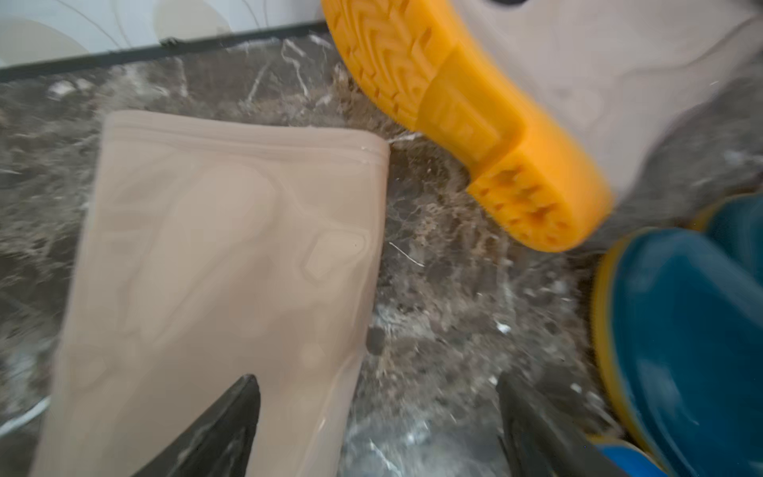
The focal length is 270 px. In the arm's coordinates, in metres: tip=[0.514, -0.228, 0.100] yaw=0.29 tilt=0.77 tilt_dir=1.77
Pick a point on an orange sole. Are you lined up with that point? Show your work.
Orange sole: pixel (417, 63)
Spot straight below the gripper: (368, 362)
Offset right in the picture ≈ 0.022 m
Offset up in the picture ≈ 0.152 m
Picture right, in the arm's axes = (cos(yaw), sin(yaw)) = (cos(0.29), sin(0.29)) = (0.958, 0.286)
Picture up, in the arm's axes = (-sin(yaw), cos(yaw)) = (-0.286, 0.958)
Move = offset right × picture right + offset up × picture up = 0.022 × (0.958, 0.286) + 0.152 × (-0.286, 0.958) = (-0.022, 0.152) m
Target = tip + move = (0.514, -0.228) + (-0.022, 0.152) = (0.492, -0.076) m
Distance to move = √((-0.022)² + 0.152²) = 0.154 m
Lined up (within 0.02 m)? 0.154 ≥ 0.02, so no
